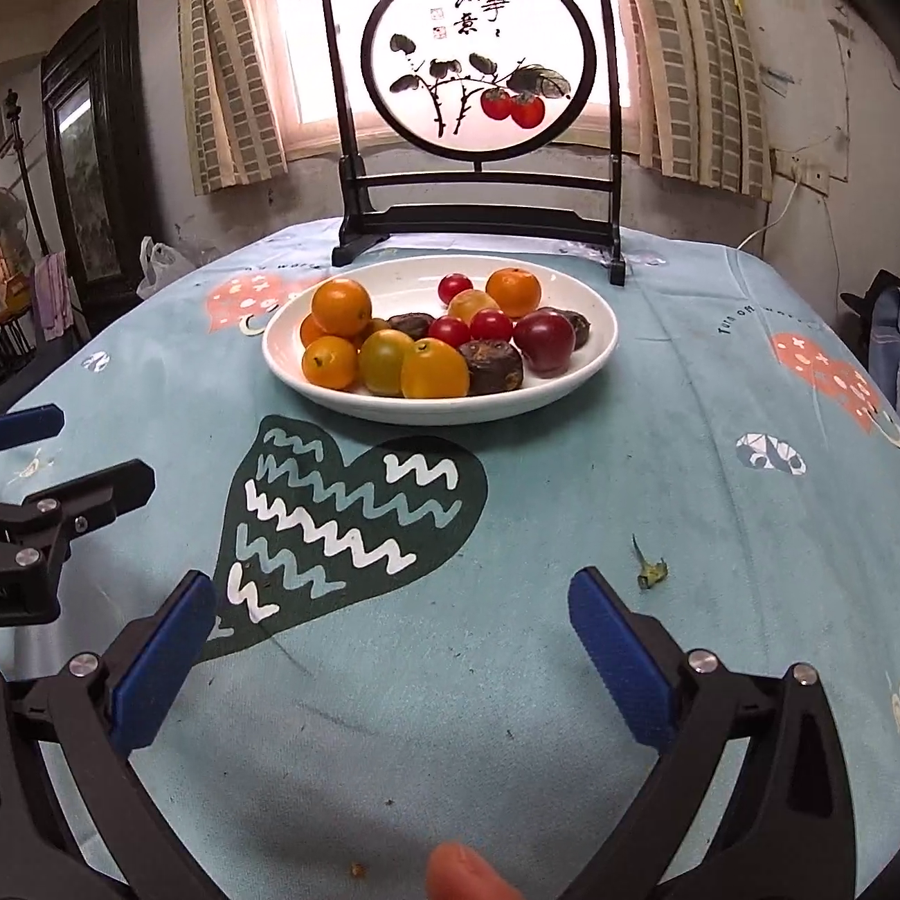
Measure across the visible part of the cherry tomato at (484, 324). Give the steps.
Physical size ≈ 2.8 cm
Opposite edges: (469, 323), (512, 327)
Size in pixels = √((512 - 469)² + (327 - 323)²) = 43 px
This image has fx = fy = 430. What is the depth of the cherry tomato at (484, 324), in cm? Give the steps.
Distance from the camera = focal length × physical size / size in pixels = 430 × 2.8 / 43 = 28.0 cm
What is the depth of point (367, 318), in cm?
25.3
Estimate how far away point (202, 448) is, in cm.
25.7
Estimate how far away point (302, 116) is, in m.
1.042
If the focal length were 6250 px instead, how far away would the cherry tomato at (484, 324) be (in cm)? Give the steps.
Distance from the camera = focal length × physical size / size in pixels = 6250 × 2.8 / 43 = 407.0 cm
